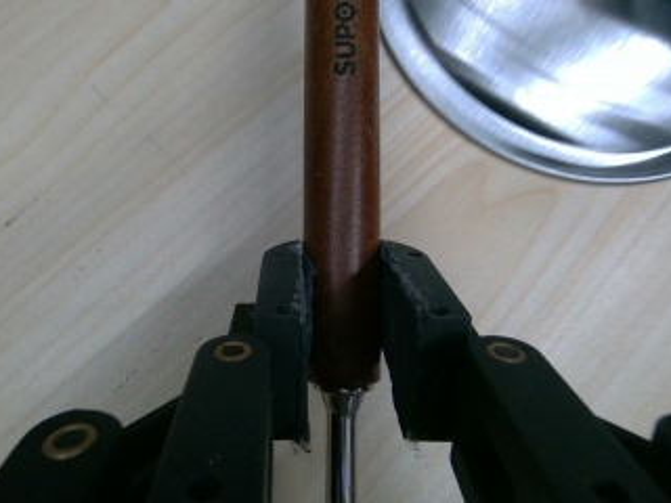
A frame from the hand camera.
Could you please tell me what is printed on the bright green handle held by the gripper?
The handle is actually brown rather than green, and the visible lettering on it reads "SUPO".
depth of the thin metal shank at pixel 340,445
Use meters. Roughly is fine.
Around 0.09 metres.
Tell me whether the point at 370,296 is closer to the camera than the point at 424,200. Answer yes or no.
Yes.
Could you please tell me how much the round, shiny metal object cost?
Sorry, the photo can't show that.
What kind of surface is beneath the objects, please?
It is a pale surface with a wood-grain look.
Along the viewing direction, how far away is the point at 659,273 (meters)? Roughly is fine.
Around 0.14 metres.
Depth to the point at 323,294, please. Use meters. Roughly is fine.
Around 0.10 metres.
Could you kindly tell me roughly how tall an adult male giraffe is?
About 5 to 5.5 metres.
